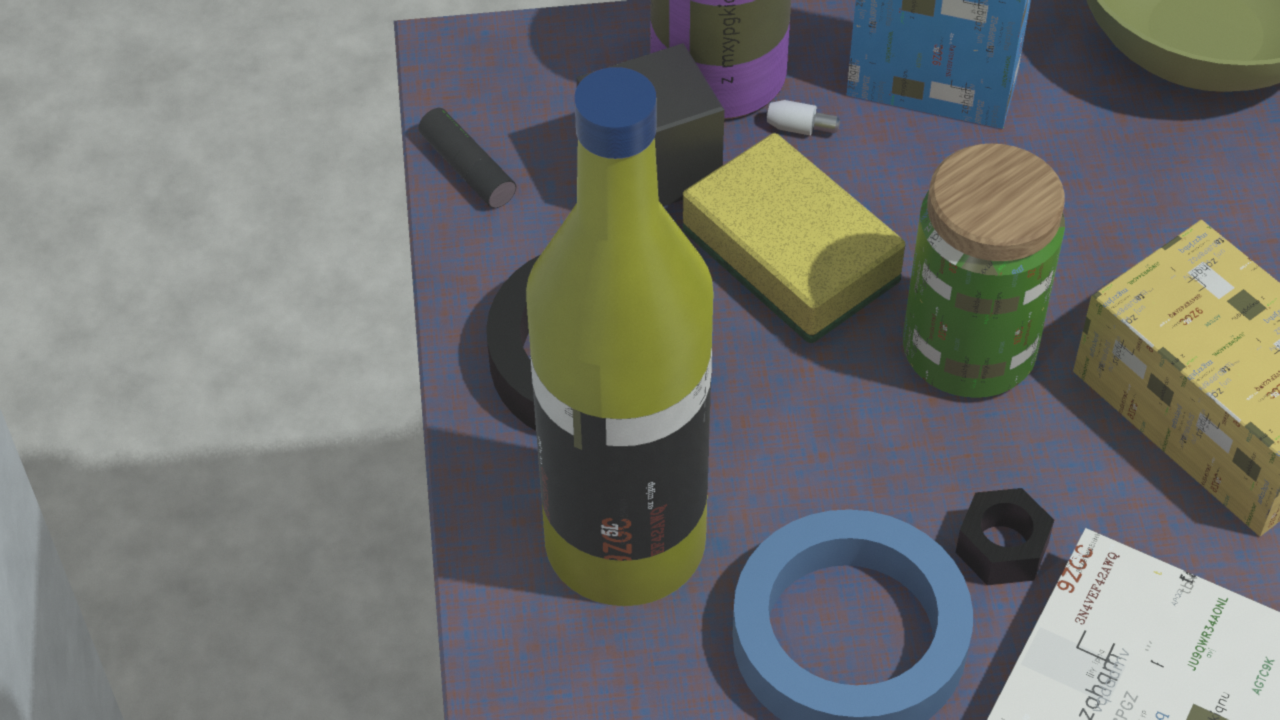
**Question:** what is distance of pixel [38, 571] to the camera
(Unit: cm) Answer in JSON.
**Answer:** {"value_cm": 162.6}

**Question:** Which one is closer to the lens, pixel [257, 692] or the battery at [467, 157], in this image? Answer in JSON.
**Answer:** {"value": "battery at [467, 157]"}

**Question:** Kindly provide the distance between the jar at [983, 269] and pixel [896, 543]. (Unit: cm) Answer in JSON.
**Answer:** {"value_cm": 13.1}

